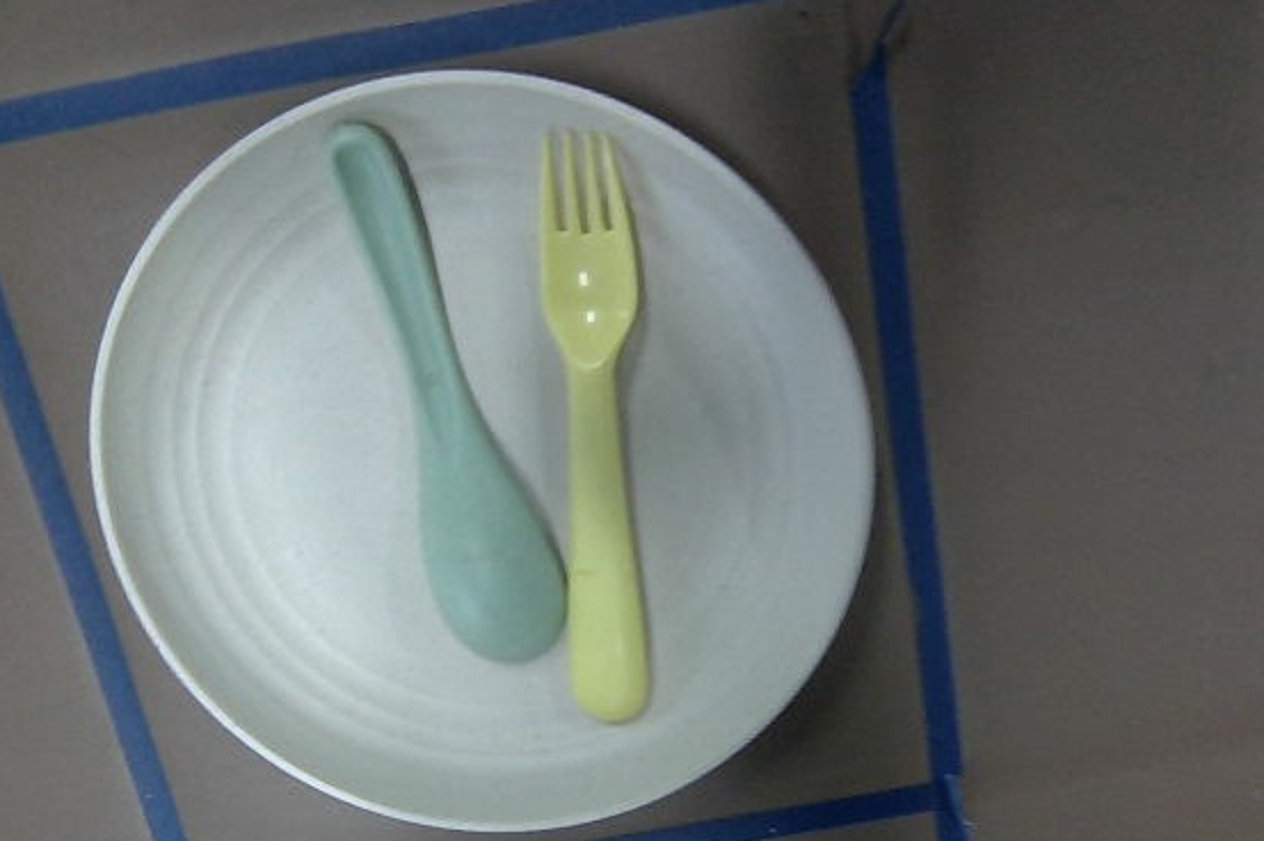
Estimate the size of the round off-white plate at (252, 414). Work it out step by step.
Physical size ≈ 20.4 cm
Edges: (92, 450), (872, 450)
Apparent size = 872 - 92 = 780 px
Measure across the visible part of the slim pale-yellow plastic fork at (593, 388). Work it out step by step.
Physical size ≈ 15.8 cm
Edges: (587, 133), (601, 715)
Apparent size = √((601 - 587)² + (715 - 133)²) = 582 px
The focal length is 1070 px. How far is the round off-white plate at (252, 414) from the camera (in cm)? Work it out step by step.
Depth = focal length × physical size / apparent size = 1070 × 20.4 / 780 = 28.0 cm
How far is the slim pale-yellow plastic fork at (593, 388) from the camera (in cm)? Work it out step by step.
Depth = focal length × physical size / apparent size = 1070 × 15.8 / 582 = 29.0 cm
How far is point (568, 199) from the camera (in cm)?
26.7
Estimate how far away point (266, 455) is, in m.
0.293
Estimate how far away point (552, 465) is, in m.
0.300
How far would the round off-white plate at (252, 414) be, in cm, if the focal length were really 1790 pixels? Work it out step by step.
Depth = focal length × physical size / apparent size = 1790 × 20.4 / 780 = 46.8 cm
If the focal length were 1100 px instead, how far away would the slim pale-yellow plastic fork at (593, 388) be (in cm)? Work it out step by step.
Depth = focal length × physical size / apparent size = 1100 × 15.8 / 582 = 29.9 cm
